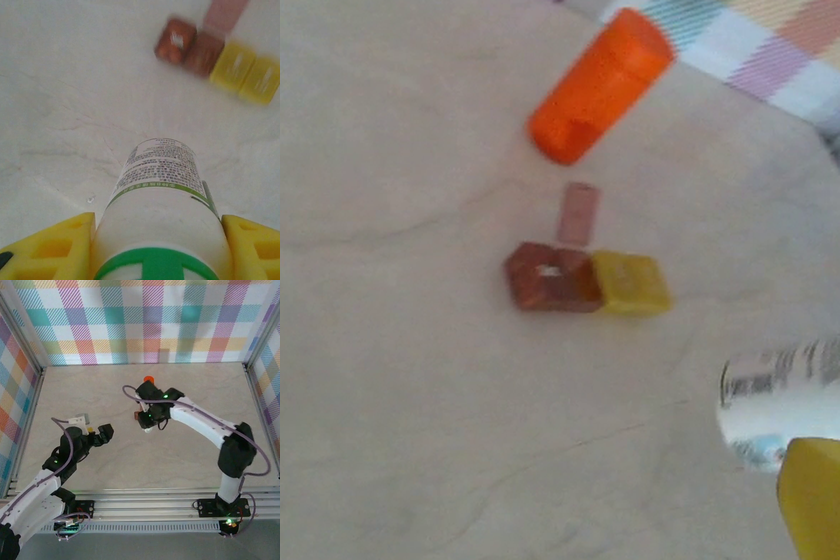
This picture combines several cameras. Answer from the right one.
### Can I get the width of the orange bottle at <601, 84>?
1.9 inches

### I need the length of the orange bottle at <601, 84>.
4.5 inches

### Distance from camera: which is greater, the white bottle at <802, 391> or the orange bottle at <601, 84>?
the orange bottle

